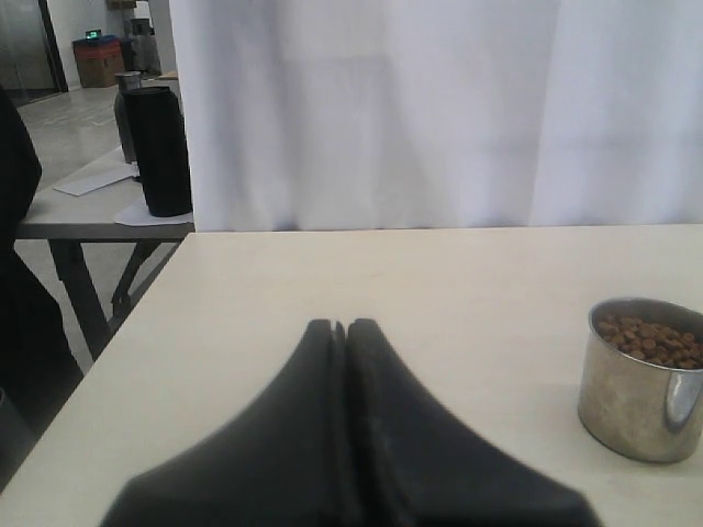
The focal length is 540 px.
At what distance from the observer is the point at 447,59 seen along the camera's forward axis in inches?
24.01

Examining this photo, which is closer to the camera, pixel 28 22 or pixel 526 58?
pixel 526 58

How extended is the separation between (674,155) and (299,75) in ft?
1.490

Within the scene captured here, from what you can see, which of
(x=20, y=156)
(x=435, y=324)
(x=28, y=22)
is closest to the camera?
(x=435, y=324)

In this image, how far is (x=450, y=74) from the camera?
616 mm

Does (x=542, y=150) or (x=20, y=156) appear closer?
(x=542, y=150)

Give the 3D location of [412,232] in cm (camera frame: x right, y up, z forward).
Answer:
(8.2, 0.9, 69.8)

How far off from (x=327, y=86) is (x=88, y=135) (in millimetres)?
3415

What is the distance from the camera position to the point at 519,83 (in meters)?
0.618

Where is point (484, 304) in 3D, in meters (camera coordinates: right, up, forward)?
(0.134, -0.065, 0.536)

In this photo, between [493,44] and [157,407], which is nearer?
[157,407]

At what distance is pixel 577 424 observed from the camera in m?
0.388

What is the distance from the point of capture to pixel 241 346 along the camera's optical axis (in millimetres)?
488

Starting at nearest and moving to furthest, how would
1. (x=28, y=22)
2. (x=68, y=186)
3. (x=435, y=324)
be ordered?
(x=435, y=324), (x=68, y=186), (x=28, y=22)

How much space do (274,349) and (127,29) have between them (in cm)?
550.7

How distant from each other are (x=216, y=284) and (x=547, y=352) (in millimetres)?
343

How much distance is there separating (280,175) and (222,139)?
0.268 ft

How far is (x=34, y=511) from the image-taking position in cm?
34.0

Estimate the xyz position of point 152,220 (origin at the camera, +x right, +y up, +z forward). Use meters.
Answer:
(-0.284, 0.027, 0.782)

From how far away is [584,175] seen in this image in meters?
0.665

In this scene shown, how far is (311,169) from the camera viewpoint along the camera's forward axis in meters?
0.677

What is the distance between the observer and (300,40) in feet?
1.986

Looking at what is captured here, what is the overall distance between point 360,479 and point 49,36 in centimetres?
518.9
